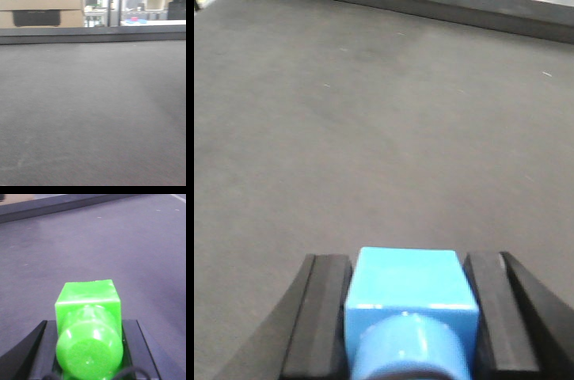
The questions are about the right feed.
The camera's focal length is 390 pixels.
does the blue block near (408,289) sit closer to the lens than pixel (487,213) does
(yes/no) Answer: yes
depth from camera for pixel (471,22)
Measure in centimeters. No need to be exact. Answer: That's 83 cm.
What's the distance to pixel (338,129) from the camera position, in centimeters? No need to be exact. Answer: About 67 cm.
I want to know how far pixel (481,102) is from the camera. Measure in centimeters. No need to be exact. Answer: I'd estimate 70 cm.
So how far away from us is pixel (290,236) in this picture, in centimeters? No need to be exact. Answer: The depth is 55 cm.
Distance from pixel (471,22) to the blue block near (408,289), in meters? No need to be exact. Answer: Close to 0.85 m.
